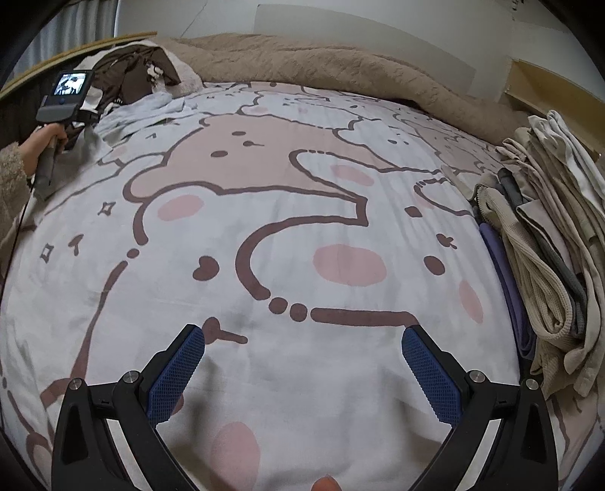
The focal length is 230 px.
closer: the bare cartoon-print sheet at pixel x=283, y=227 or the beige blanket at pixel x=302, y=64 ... bare cartoon-print sheet
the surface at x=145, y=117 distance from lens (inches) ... 13.7
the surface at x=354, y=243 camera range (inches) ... 8.0
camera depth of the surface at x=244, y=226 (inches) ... 7.7
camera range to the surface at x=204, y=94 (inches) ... 21.0
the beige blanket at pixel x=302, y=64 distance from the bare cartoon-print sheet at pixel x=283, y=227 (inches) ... 30.6
